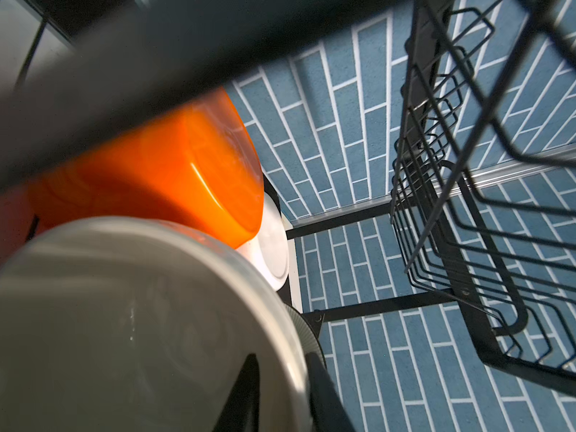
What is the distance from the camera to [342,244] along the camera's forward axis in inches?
26.40

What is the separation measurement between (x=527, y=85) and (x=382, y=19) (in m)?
0.30

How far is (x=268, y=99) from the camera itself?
1.213ft

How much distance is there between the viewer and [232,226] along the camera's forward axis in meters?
0.13

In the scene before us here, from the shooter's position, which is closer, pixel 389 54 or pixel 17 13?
pixel 17 13

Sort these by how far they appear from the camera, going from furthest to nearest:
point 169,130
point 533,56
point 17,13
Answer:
1. point 533,56
2. point 17,13
3. point 169,130

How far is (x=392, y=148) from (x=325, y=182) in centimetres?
14.8

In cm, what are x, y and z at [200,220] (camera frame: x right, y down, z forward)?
(-4.4, 0.2, 12.0)

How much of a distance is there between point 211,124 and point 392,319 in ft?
1.88

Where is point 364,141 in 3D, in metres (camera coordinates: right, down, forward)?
(0.143, -0.130, 0.470)

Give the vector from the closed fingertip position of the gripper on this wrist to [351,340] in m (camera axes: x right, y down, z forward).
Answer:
(0.151, 0.218, 0.474)

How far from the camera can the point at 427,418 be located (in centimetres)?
46.9

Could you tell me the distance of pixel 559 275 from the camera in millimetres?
495

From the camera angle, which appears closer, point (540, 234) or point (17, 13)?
point (17, 13)

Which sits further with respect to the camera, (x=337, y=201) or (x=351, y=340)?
(x=337, y=201)

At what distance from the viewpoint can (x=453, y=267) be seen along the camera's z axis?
23.8 cm

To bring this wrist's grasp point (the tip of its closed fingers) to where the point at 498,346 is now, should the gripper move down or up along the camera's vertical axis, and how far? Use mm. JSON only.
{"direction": "down", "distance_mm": 45}

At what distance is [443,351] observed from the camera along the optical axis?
504 millimetres

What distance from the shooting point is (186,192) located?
0.11 meters

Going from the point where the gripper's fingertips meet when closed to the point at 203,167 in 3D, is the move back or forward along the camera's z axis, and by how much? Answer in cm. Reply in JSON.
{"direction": "forward", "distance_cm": 2.2}

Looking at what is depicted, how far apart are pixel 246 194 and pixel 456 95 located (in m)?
0.43

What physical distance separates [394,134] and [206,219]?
1.443 feet

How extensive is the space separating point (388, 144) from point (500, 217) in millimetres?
334

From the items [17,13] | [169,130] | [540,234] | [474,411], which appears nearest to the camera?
[169,130]

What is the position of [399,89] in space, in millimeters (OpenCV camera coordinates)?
(169, -180, 386)

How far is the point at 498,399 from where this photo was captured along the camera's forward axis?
449mm

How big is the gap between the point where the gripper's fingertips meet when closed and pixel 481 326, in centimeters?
21.2
